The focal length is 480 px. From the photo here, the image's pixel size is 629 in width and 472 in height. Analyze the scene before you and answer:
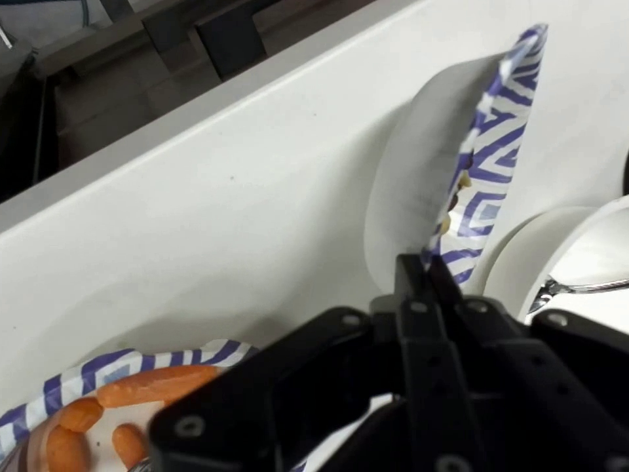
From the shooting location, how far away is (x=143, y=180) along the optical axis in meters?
0.198

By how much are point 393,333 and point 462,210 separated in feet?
0.401

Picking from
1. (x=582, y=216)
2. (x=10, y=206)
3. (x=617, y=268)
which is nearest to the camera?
(x=10, y=206)

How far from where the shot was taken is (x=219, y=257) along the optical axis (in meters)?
0.227

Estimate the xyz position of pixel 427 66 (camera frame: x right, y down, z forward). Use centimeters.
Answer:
(5.6, -8.4, 23.7)

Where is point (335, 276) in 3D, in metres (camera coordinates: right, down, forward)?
(0.012, 0.022, 0.262)

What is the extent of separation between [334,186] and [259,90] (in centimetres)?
6.0

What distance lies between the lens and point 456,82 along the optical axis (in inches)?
6.79

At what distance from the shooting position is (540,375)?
0.091 metres

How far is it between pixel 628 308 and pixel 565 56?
182mm

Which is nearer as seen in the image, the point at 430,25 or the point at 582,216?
the point at 430,25

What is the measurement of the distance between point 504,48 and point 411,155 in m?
0.121

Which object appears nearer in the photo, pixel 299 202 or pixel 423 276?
pixel 423 276

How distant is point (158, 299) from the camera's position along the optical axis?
0.220m

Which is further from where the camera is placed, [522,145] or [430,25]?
[522,145]

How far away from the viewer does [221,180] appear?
21.2 cm

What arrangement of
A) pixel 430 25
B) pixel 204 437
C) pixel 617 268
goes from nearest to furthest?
pixel 204 437
pixel 430 25
pixel 617 268

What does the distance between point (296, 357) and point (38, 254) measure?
136 mm

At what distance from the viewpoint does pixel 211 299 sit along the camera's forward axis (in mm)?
233

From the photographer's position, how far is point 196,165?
0.205m

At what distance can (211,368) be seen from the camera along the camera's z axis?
229 millimetres

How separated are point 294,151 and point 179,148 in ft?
0.171

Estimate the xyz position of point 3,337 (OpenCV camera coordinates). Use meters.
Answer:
(-0.125, 0.041, 0.197)
